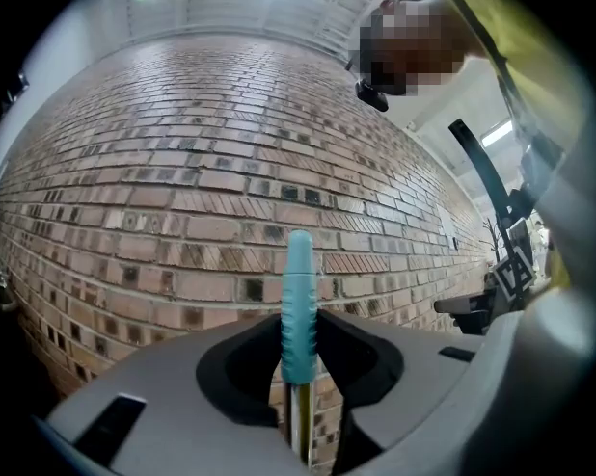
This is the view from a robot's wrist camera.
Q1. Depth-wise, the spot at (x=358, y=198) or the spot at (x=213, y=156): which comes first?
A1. The spot at (x=213, y=156)

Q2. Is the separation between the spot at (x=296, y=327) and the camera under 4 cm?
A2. No

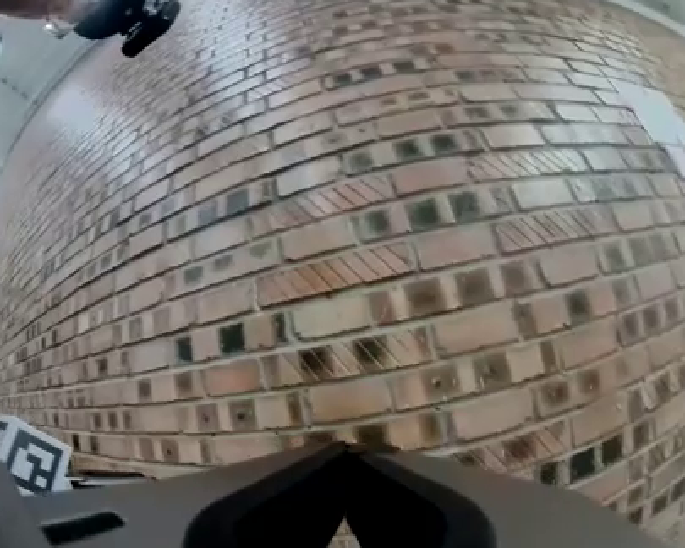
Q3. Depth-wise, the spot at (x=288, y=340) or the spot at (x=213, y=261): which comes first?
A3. The spot at (x=288, y=340)

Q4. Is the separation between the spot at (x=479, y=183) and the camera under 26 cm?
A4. No

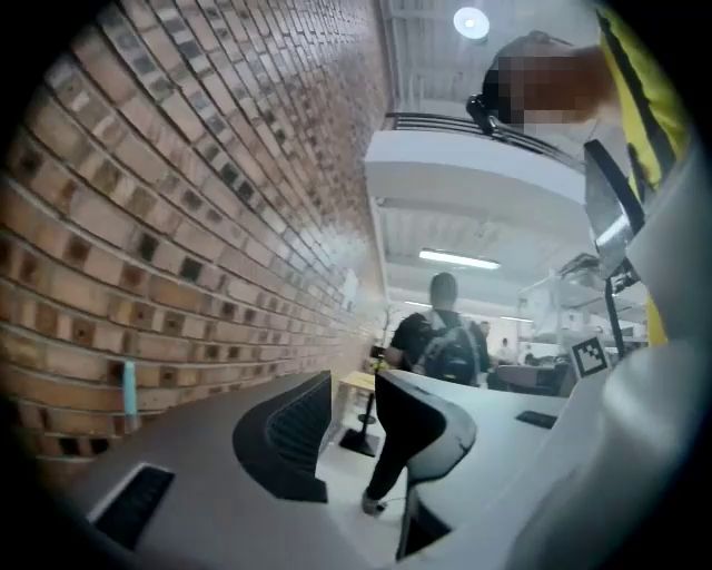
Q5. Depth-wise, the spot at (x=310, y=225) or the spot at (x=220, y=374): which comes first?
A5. The spot at (x=220, y=374)

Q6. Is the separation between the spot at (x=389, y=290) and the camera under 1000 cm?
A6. Yes

